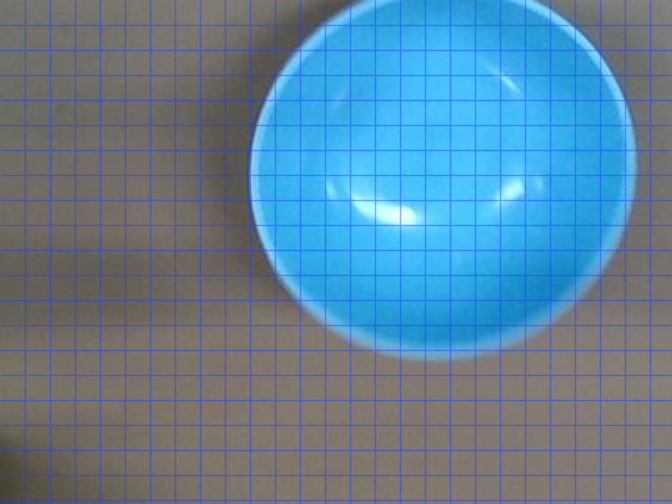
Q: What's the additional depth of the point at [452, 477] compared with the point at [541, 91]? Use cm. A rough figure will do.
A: Approximately 9 cm
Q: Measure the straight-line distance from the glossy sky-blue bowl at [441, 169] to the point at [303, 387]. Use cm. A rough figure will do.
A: Approximately 12 cm
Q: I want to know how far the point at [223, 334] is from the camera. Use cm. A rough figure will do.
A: Approximately 38 cm
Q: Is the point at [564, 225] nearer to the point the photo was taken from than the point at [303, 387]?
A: Yes
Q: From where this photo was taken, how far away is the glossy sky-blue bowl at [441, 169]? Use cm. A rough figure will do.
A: Approximately 35 cm
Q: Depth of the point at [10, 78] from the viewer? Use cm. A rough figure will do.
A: Approximately 34 cm
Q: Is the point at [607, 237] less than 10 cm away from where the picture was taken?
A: No
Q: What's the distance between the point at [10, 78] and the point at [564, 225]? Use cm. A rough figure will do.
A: Approximately 22 cm
